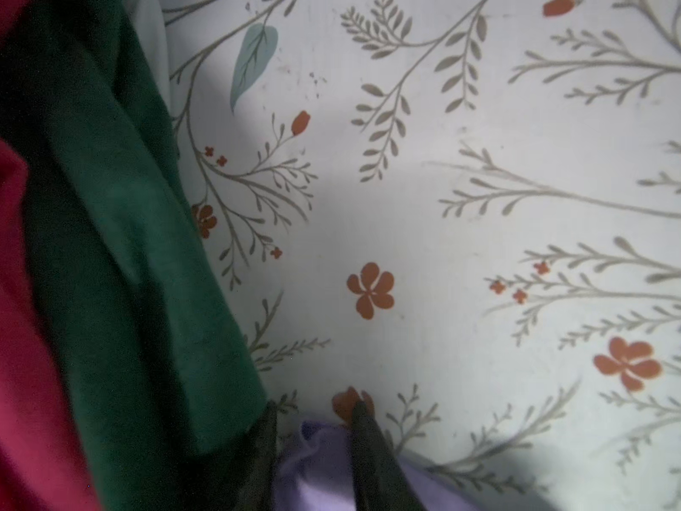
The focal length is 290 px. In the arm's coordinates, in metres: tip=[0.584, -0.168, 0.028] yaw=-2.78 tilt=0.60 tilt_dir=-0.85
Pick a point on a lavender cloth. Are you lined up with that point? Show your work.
Lavender cloth: pixel (313, 474)
Spot straight below the gripper: (313, 411)
Error right in the image: about 0.001 m
Error up in the image: about -0.018 m
Image right, in the arm's axes = (cos(yaw), sin(yaw)) = (cos(-2.78), sin(-2.78)) = (-0.935, -0.354)
Image up, in the arm's axes = (-sin(yaw), cos(yaw)) = (0.354, -0.935)
Move = error right * image right + error up * image up = 0.001 * (-0.935, -0.354) + (-0.018) * (0.354, -0.935) = (-0.007, 0.016) m
Goal = tip + move = (0.584, -0.168) + (-0.007, 0.016) = (0.577, -0.152) m
Distance to move = sqrt((-0.007)^2 + 0.016^2) = 0.017 m
Lined up (within 0.02 m)? 0.017 < 0.02, so yes
